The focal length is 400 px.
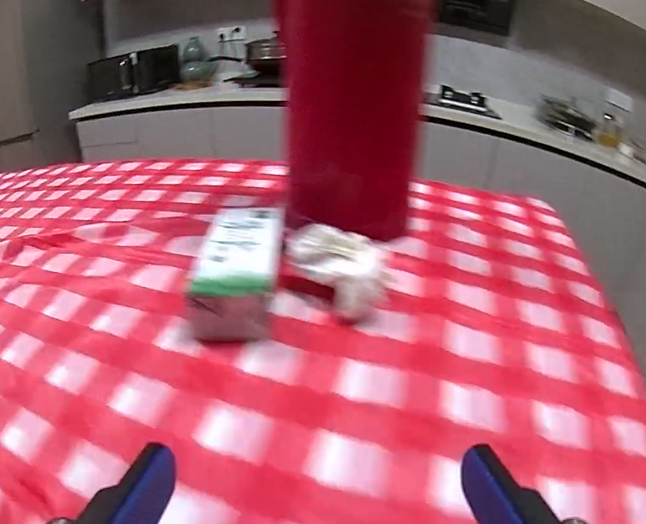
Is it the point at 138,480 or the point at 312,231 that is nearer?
the point at 138,480

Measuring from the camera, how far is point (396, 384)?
0.222 meters

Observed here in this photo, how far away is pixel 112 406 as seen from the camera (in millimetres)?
198

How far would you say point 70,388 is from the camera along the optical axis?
0.676 feet

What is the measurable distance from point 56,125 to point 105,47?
67.8 centimetres

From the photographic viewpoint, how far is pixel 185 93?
1686 mm

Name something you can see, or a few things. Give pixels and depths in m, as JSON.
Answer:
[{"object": "red-and-white checked tablecloth", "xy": [391, 417], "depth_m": 0.202}, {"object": "crumpled white tissue", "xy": [346, 269], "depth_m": 0.268}, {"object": "green-and-white carton", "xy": [237, 272], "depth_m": 0.249}, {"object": "tall red flask", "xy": [352, 96], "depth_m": 0.299}]

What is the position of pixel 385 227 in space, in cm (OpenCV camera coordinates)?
(5.6, -3.2, 35.5)

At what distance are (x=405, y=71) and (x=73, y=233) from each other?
1.196ft

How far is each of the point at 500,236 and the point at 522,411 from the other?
0.775 feet

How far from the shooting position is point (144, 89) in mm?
1791

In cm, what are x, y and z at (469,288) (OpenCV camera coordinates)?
(12.1, 1.8, 31.1)

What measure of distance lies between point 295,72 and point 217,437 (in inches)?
11.22

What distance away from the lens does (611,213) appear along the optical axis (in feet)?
4.587

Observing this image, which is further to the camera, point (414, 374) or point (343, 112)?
point (343, 112)

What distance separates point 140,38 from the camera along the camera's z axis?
1.964 meters

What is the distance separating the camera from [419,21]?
10.75 inches

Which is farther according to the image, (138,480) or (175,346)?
(175,346)
